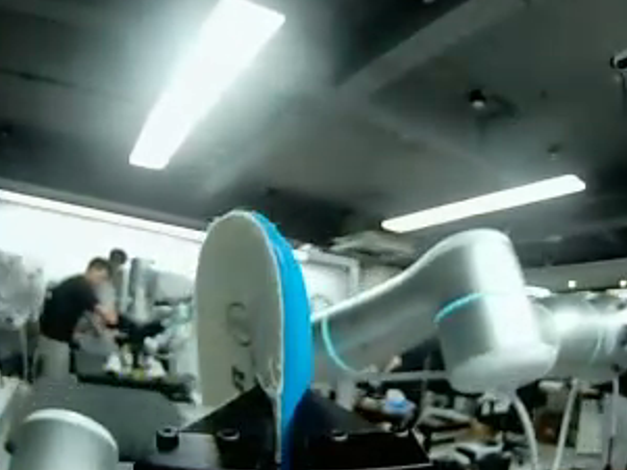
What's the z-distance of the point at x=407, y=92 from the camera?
About 3509 mm from the camera.
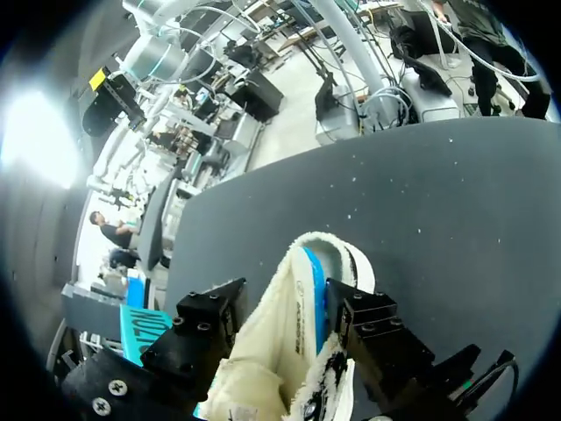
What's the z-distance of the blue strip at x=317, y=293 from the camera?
About 111 mm from the camera.
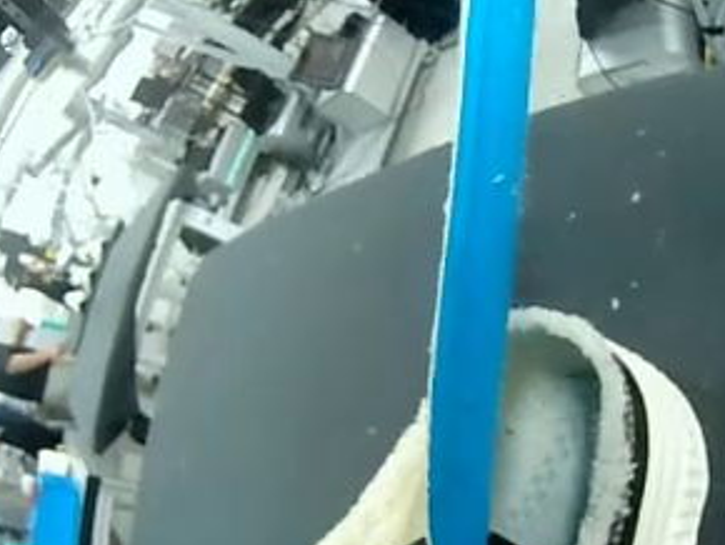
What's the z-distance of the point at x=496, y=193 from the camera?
About 70 mm from the camera.
